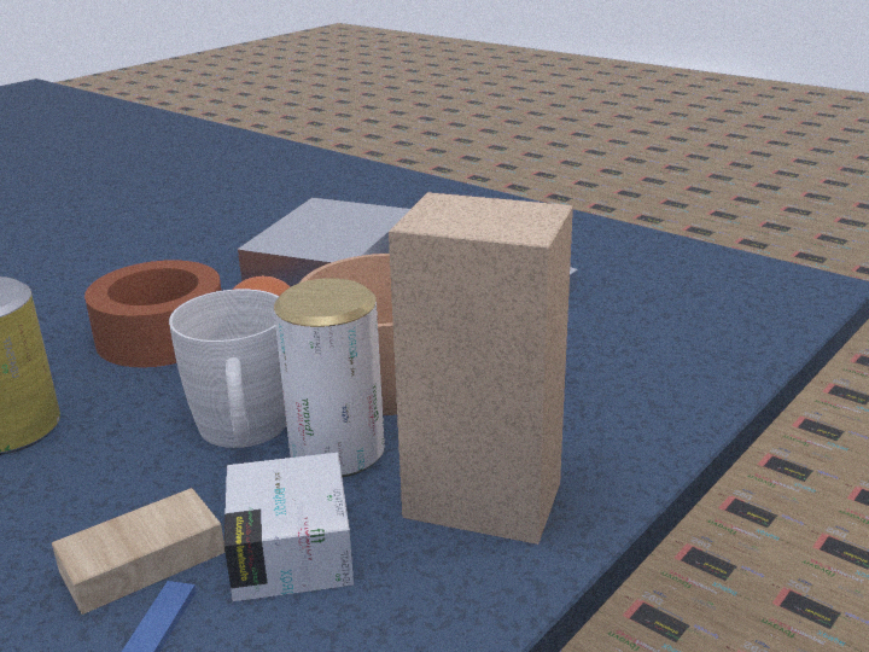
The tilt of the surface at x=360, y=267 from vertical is 3°.
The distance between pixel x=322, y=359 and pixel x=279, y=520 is 108 mm.
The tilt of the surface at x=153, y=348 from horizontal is 90°.
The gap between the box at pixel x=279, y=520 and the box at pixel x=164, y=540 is 5 mm.
